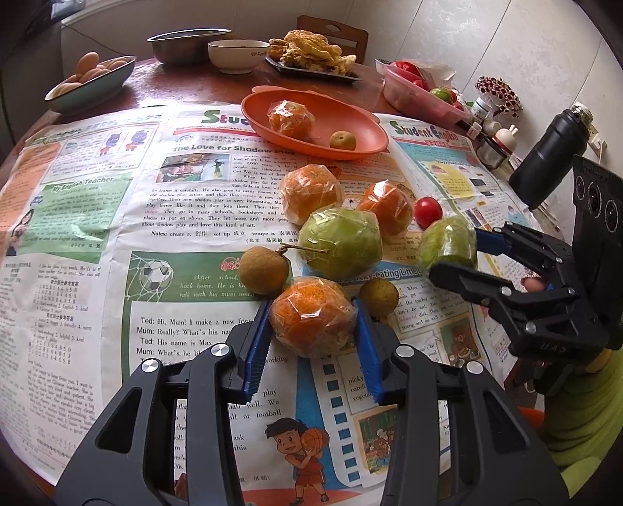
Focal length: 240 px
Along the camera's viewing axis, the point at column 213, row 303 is 122 millimeters out.
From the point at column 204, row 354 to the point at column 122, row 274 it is 89 millimeters.
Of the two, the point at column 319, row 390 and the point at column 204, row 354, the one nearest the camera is the point at column 204, row 354.
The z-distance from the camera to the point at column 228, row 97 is 263 millimeters.
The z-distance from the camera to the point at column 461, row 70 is 625 millimeters.
